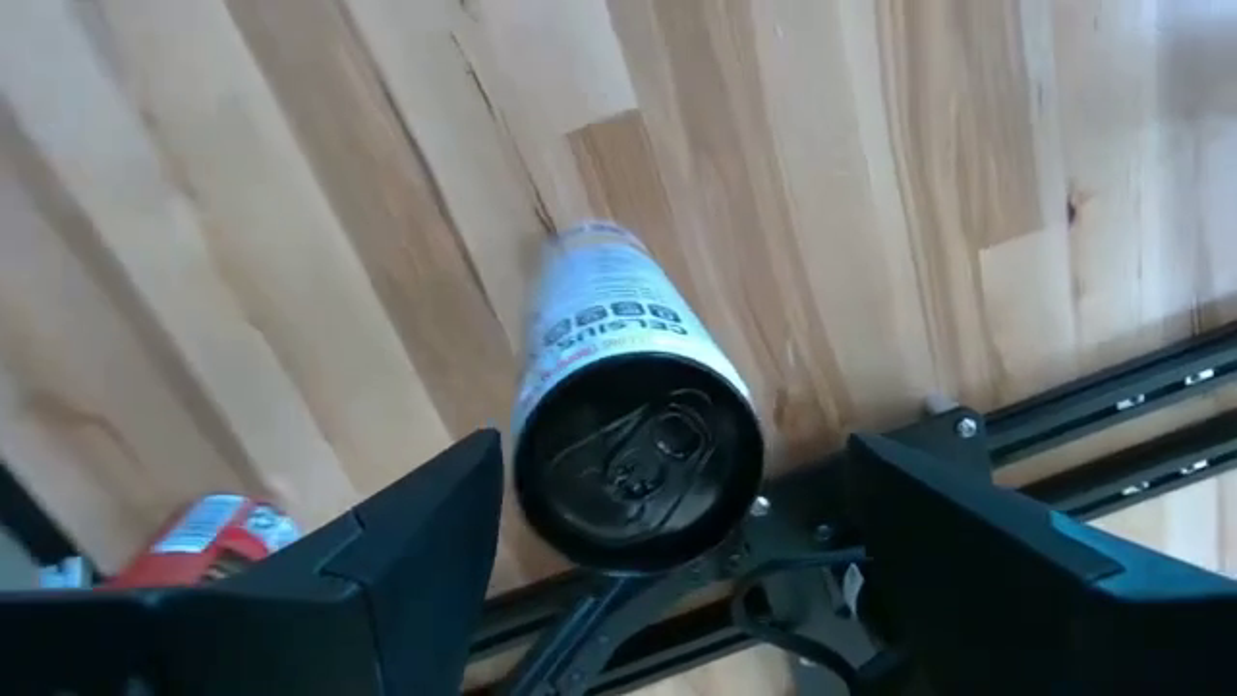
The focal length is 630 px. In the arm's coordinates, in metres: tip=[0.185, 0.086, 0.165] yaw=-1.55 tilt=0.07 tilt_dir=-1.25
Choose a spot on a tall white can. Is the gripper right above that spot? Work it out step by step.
Tall white can: at (629, 414)
Going straight down, the gripper lands at: (672, 398)
Offset right in the picture: about -0.009 m
Offset up in the picture: about -0.004 m
Picture right, in the arm's axes = (cos(yaw), sin(yaw)) = (cos(-1.55), sin(-1.55)) = (0.021, -1.000)
Picture up, in the arm's axes = (-sin(yaw), cos(yaw)) = (1.000, 0.021)
Move = offset right * picture right + offset up * picture up = -0.009 * (0.021, -1.000) + (-0.004) * (1.000, 0.021) = (-0.004, 0.009) m
New position = tip + move = (0.185, 0.086) + (-0.004, 0.009) = (0.181, 0.095) m
Length of the move = sqrt((-0.004)^2 + 0.009^2) = 0.010 m
Lined up (within 0.02 m)? 0.010 < 0.02, so yes
